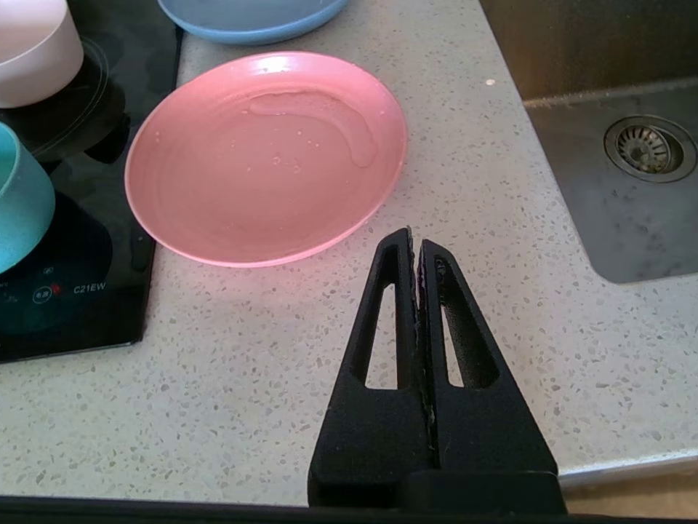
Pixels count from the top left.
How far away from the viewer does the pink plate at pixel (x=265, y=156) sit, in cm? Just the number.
37.3
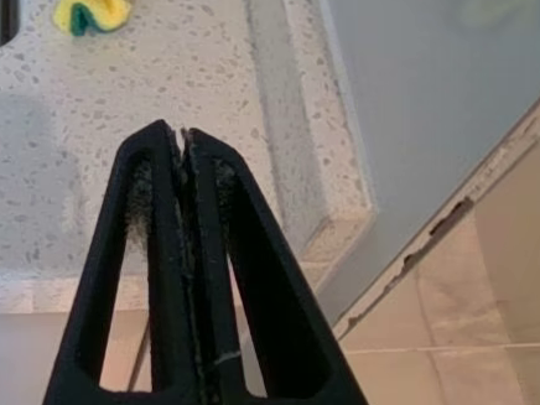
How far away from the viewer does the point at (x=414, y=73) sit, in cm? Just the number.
25.3
